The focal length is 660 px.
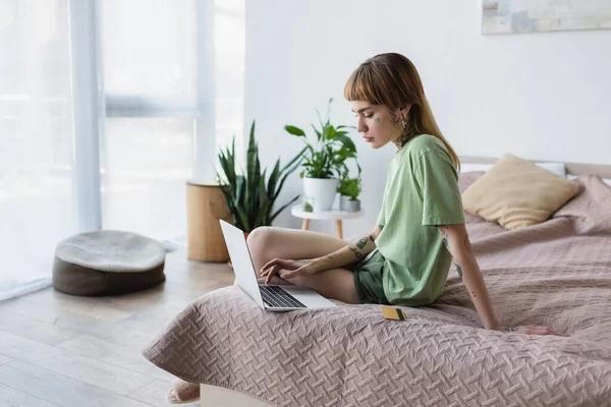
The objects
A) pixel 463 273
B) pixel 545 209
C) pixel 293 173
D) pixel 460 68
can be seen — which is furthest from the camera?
pixel 293 173

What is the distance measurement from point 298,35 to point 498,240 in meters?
2.02

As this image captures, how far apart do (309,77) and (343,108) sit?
30 cm

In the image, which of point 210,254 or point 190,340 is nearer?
point 190,340

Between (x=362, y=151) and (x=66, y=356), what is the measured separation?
80.9 inches

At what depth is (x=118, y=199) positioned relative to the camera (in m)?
3.91

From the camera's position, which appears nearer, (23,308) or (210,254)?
(23,308)

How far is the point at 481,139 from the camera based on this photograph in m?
3.50

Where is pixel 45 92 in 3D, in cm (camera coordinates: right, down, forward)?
(-130, -56, 331)

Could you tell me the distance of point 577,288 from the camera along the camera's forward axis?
6.72 ft

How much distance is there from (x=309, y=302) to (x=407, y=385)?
38 centimetres

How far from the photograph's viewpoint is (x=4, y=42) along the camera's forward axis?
309 cm

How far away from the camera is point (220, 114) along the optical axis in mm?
4602

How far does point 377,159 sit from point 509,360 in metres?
2.56

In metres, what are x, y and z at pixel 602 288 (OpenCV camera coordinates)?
(0.93, 0.27, 2.07)

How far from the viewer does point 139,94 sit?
3975 mm

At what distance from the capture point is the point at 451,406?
136cm

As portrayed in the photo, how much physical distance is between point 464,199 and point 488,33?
3.18 ft

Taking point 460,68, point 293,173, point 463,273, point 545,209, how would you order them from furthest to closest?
point 293,173, point 460,68, point 545,209, point 463,273

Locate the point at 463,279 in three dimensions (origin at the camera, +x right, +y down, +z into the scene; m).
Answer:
(0.39, 0.18, 1.61)

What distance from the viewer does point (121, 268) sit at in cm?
324

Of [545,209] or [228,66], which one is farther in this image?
[228,66]

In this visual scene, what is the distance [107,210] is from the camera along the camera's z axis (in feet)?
12.6
